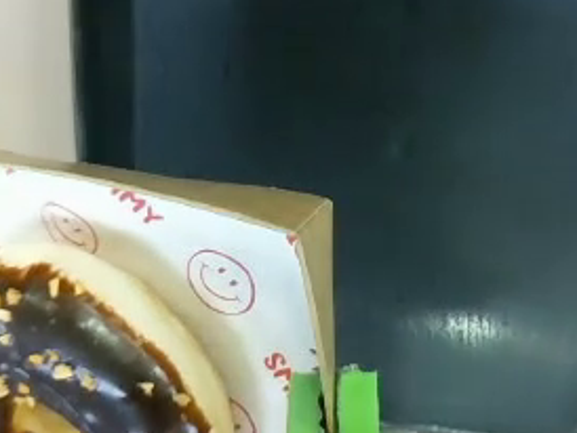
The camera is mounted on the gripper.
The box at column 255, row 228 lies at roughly 5.5 inches from the camera.
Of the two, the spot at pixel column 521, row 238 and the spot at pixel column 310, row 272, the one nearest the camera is the spot at pixel column 310, row 272.
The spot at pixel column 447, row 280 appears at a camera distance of 14.2 inches.
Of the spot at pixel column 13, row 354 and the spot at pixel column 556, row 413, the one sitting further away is the spot at pixel column 556, row 413.
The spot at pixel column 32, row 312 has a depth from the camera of 5.6 inches.
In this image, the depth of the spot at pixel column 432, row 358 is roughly 15.1 inches.
